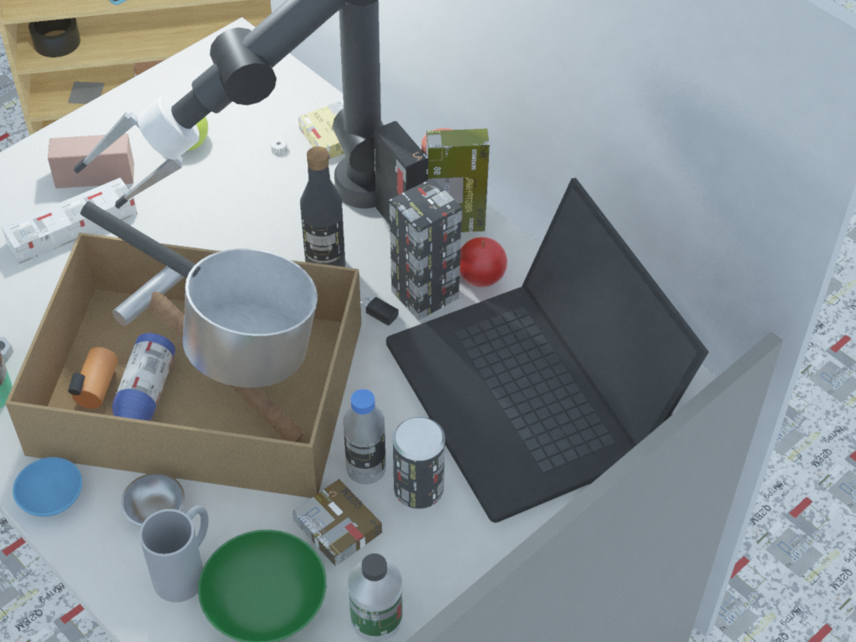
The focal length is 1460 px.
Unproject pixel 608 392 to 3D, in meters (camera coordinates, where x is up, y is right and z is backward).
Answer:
(-0.097, 0.246, -1.985)

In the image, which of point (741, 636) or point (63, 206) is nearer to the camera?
point (63, 206)

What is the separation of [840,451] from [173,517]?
1596 mm

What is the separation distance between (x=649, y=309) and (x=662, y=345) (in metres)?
0.051

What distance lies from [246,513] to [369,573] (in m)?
0.268

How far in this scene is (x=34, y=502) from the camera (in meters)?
1.904

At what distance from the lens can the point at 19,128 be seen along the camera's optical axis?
3.476 metres

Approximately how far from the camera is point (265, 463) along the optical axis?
1868 millimetres

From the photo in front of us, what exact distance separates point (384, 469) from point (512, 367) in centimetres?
24.3

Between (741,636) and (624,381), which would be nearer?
(624,381)

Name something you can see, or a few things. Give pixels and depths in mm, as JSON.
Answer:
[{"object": "bowl", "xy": [151, 496], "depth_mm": 1910}, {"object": "gear", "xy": [278, 146], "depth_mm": 2307}]

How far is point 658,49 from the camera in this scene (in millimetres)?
1876

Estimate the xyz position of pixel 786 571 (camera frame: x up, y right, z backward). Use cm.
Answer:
(-46.9, 67.1, -273.5)

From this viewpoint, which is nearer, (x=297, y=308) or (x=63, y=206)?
(x=297, y=308)

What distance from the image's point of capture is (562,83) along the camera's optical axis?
2068 mm

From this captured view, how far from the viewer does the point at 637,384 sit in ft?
6.332

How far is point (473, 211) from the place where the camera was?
2.180 meters

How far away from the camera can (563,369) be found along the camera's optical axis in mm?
2035
